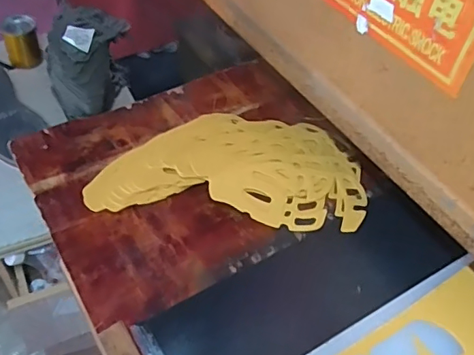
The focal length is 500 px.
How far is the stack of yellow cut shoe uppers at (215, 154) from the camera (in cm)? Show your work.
Edge pixels: (83, 188), (365, 216)
Actual span ≈ 43.3 cm
Span in pixels = √((365 - 83)² + (216 - 188)²) = 283 px
Depth = focal length · actual span / span in pixels = 500 · 43.3 / 283 = 76.5 cm
